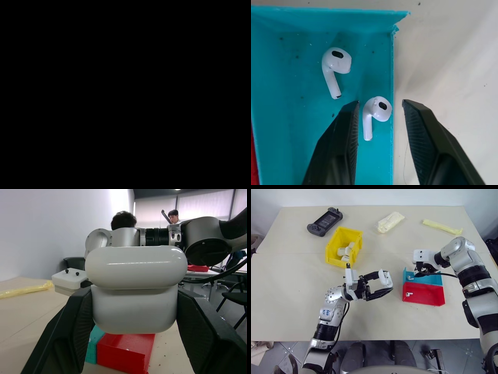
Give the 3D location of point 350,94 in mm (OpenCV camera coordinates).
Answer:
(-17, 2, 117)

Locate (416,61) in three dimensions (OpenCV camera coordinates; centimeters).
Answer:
(3.5, -2.5, 12.1)

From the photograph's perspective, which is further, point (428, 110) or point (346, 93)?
point (346, 93)

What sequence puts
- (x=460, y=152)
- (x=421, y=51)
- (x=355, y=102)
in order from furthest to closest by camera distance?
(x=421, y=51) → (x=355, y=102) → (x=460, y=152)

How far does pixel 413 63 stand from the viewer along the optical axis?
12.1 cm

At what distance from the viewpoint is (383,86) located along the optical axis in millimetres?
120

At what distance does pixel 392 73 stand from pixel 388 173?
0.086 metres

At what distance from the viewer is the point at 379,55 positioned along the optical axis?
0.376 feet

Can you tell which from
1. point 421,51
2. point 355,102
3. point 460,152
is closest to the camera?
point 460,152

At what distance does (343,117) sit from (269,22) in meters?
0.070

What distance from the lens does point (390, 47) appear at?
0.115 m

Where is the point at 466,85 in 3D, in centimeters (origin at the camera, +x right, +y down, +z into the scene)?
(8.3, -0.6, 13.3)

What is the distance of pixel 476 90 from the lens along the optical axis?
0.136 m

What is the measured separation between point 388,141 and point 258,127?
0.092m

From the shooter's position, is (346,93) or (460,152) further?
(346,93)

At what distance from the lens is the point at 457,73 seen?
0.426ft

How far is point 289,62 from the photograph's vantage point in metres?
0.110

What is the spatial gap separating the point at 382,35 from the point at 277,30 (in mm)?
70

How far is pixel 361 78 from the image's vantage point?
0.380 ft

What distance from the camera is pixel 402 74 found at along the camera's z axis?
0.397ft

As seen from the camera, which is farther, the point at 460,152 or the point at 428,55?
the point at 428,55

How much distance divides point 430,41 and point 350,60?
0.216ft

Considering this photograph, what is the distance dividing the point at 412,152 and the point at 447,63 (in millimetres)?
82
